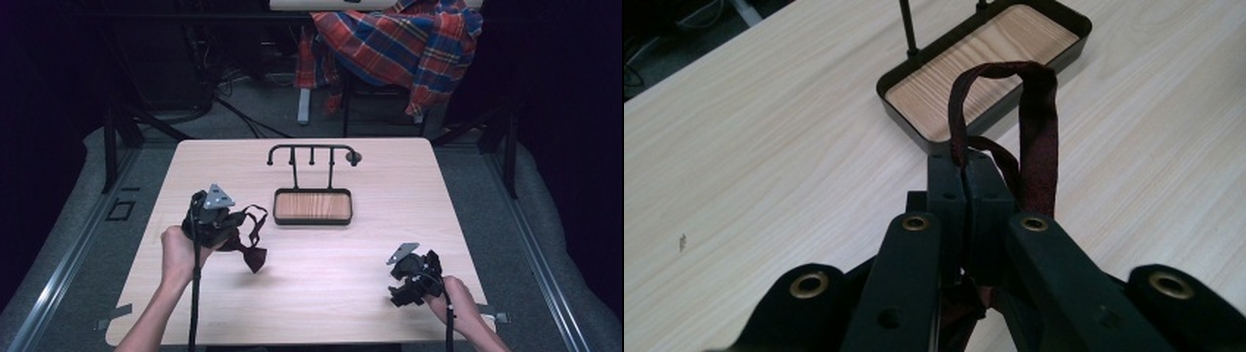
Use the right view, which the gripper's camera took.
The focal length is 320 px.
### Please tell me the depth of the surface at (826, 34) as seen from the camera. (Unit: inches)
14.8

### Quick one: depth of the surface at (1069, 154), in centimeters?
27.2

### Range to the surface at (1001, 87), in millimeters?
299

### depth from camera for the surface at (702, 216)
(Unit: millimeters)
288

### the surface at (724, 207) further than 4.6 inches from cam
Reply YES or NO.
YES

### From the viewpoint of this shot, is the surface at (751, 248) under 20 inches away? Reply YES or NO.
YES

